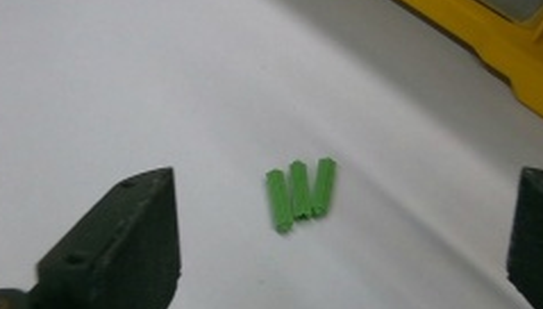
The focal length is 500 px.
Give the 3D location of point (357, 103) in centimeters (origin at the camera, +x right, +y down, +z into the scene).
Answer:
(4.0, -2.3, 22.5)

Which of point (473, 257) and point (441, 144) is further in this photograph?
point (441, 144)

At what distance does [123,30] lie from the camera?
24.3cm

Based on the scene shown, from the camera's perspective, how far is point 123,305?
0.074 m

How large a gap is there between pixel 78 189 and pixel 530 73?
19.9 cm

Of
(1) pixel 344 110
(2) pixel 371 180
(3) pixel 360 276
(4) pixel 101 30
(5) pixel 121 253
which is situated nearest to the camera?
(5) pixel 121 253

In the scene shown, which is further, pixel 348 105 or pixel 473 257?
pixel 348 105

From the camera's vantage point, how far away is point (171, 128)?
21.0 centimetres

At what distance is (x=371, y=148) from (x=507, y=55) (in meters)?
0.081

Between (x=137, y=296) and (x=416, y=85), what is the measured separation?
0.188 metres

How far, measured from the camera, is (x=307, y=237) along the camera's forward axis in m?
0.183

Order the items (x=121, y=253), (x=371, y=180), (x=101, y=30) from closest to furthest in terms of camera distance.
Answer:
(x=121, y=253) → (x=371, y=180) → (x=101, y=30)

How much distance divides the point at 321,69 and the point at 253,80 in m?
0.033

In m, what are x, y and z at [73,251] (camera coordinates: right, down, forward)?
(-0.028, 0.014, 0.071)

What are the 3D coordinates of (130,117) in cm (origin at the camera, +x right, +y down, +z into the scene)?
(-5.9, -1.6, 21.2)

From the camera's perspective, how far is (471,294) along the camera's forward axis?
0.173 metres

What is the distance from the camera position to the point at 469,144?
214 millimetres

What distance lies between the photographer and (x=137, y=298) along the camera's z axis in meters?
0.079

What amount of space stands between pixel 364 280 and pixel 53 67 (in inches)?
6.42

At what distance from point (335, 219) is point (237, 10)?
0.128 meters

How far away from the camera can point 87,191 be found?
190 millimetres

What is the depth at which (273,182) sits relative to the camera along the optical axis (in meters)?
0.194
